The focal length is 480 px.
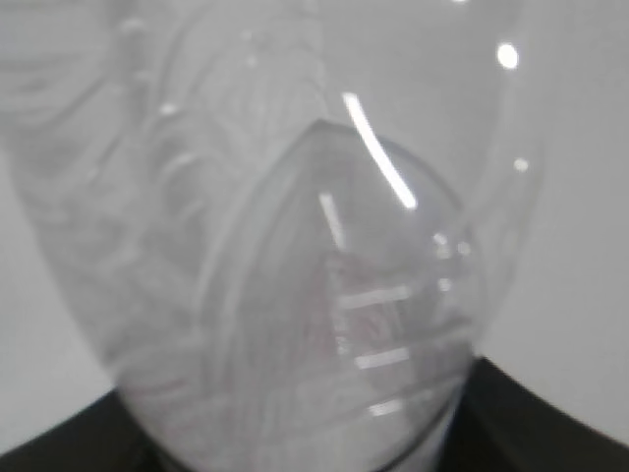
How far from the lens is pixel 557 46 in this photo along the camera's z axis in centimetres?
36.3

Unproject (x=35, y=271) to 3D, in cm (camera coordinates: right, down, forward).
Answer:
(-17.9, 3.4, 30.9)

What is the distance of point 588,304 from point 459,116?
168 millimetres

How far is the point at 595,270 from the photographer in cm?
35.8

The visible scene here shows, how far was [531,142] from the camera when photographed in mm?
364

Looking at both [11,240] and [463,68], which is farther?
[463,68]

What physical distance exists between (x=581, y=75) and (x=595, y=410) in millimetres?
246

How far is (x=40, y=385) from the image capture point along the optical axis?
31.5cm

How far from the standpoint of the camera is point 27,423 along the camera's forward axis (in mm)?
303

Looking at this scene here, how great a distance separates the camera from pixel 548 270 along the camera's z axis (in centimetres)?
36.3

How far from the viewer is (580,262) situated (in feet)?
1.182

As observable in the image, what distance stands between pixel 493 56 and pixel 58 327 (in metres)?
0.370

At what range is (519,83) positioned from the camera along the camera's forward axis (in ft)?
1.203

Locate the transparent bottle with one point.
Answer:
(296, 247)

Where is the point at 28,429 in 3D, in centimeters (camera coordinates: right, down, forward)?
(-18.1, 13.2, 30.4)

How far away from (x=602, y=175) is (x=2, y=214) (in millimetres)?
402
